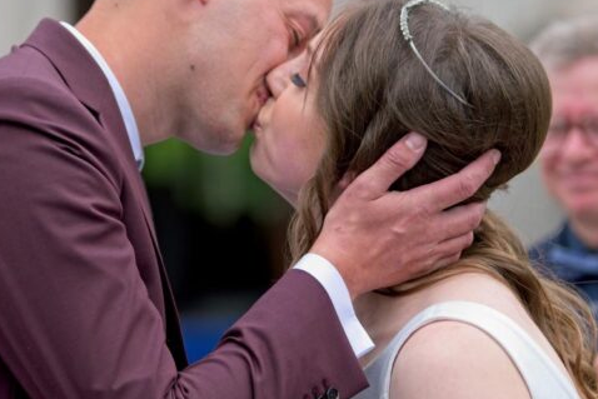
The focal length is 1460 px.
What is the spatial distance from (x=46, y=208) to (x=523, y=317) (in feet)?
1.91

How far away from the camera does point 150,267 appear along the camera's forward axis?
1884 millimetres

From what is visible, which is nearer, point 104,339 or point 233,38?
point 104,339

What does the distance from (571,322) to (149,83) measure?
0.70 meters

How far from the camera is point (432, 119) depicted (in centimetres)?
175

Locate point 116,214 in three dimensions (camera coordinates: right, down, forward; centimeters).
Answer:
(-22, 2, 176)

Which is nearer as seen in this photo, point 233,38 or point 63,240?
point 63,240

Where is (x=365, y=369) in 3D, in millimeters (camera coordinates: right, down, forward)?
(83, 211, 1808)

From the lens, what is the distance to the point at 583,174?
3.04m

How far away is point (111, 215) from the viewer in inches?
67.9

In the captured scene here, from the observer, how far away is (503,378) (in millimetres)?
1623

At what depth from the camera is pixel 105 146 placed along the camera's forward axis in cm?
179

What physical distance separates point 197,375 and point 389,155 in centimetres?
35

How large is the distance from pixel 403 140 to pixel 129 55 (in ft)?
1.81

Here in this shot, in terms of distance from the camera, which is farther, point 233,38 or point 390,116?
point 233,38

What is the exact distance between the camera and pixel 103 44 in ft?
7.04

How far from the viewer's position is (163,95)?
216cm

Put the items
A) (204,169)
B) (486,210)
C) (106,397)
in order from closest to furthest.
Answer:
(106,397) < (486,210) < (204,169)

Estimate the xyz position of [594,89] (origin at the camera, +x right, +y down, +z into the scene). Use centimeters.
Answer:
(62, -23, 303)

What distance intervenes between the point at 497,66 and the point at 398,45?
4.9 inches

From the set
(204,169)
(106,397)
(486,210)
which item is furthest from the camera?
(204,169)

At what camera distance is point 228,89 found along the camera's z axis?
217 cm

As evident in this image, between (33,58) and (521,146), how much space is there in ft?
2.14
